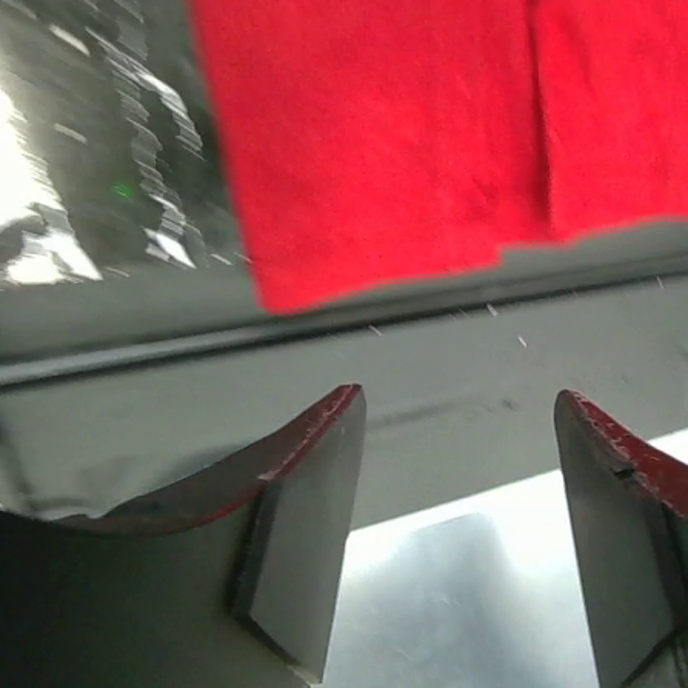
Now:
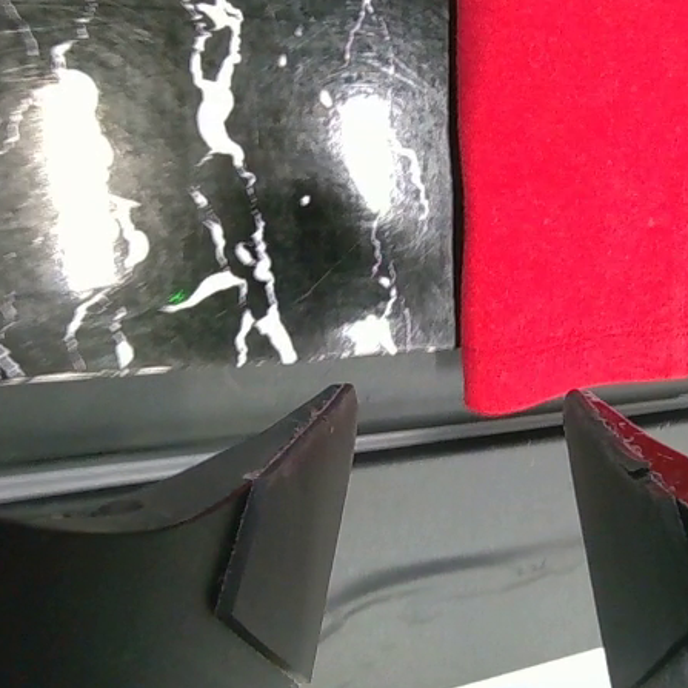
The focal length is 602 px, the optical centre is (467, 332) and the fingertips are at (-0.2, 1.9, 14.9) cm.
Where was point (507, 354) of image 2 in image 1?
[287, 260]
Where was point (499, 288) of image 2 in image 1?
[267, 203]
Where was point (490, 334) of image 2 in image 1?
[268, 243]
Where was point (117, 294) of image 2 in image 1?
out of view
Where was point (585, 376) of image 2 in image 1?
[366, 274]
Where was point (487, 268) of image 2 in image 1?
[252, 186]
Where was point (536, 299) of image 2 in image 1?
[306, 210]
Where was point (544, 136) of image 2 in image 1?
[288, 62]
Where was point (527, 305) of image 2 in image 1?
[298, 216]
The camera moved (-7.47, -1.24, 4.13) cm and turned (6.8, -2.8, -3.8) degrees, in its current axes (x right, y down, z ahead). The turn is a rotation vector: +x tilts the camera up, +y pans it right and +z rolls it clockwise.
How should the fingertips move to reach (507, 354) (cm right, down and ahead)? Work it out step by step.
Same point in image 1: (287, 260)
Lens distortion: small
With the camera's turn undone = (287, 260) rotated by (-6.8, 2.8, 3.8) degrees = (323, 322)
Shift in x = 323 - 507 = -184 px
Pixels from centre = 323 - 467 = -144 px
Depth = (focal length × move right - pixels from centre × move ahead) / shift = (602 × (-7.47) - (-144) × 4.13) / (-184) = (-4496.94 - (-594.72)) / (-184) = -3902.22 / (-184) = 21.2 cm
Right of the camera = (x - centre x) × depth / focal length = (507 - 467) × 21.2 / 602 = 1.4 cm
Down from the camera = (y - centre y) × depth / focal length = (354 - 332) × 21.2 / 602 = 0.8 cm
Offset = (right, down, depth) - fingertips = (1.4, 0.8, 21.2) - (-0.2, 1.9, 14.9) = (1.6, -1.1, 6.3) cm
Would the fingertips close on that exact spot? no
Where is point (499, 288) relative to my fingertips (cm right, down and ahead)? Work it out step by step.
Same point in image 1: (267, 203)
Lens distortion: small
With the camera's turn undone = (267, 203) rotated by (-6.8, 2.8, 3.8) degrees = (309, 266)
Shift in x = 309 - 499 = -190 px
Pixels from centre = 309 - 467 = -158 px
Depth = (focal length × move right - pixels from centre × move ahead) / shift = (602 × (-7.47) - (-158) × 4.13) / (-190) = (-4496.94 - (-652.54)) / (-190) = -3844.4 / (-190) = 20.2 cm
Right of the camera = (x - centre x) × depth / focal length = (499 - 467) × 20.2 / 602 = 1.1 cm
Down from the camera = (y - centre y) × depth / focal length = (288 - 332) × 20.2 / 602 = -1.5 cm
Offset = (right, down, depth) - fingertips = (1.1, -1.5, 20.2) - (-0.2, 1.9, 14.9) = (1.3, -3.4, 5.3) cm
Would the fingertips close on that exact spot? no
